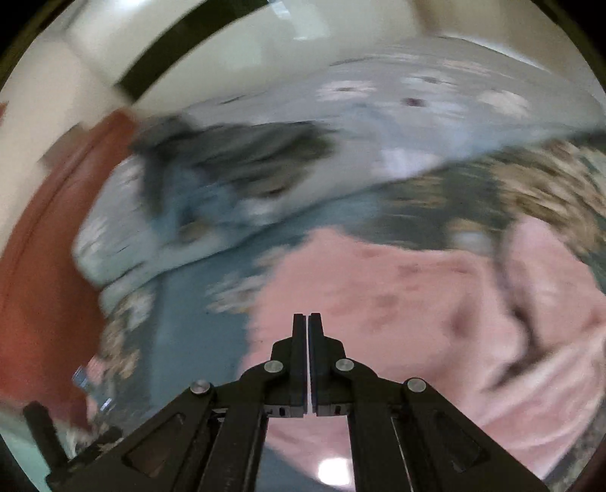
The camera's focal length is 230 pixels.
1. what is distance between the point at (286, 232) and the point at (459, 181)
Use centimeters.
32.8 centimeters
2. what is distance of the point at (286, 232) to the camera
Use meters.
It's 0.436 meters away.
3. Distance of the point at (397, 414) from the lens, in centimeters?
Around 6.3 centimeters.
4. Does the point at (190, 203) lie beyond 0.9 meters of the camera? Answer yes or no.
no
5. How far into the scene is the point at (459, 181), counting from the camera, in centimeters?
The depth is 30.9 centimeters.
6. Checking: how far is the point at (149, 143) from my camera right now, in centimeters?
Close to 35.4 centimeters.
